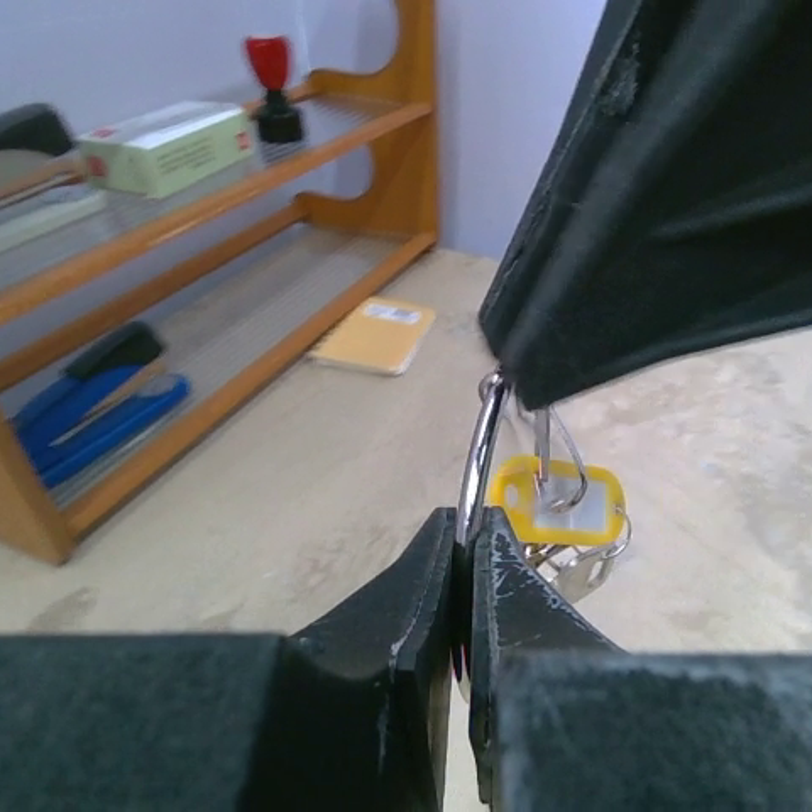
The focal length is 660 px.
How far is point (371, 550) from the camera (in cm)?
40.7
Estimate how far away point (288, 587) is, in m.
0.382
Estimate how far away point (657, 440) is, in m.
0.501
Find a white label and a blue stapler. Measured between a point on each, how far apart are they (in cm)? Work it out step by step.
White label: at (379, 312), depth ≈ 61.3 cm
Blue stapler: at (112, 393), depth ≈ 45.2 cm
Gap in the image plane ≈ 17.5 cm
Depth gap = 61.3 − 45.2 = 16.1 cm
Distance = √(gap in the image plane² + depth gap²) = √(17.5² + 16.1²) = 23.8 cm
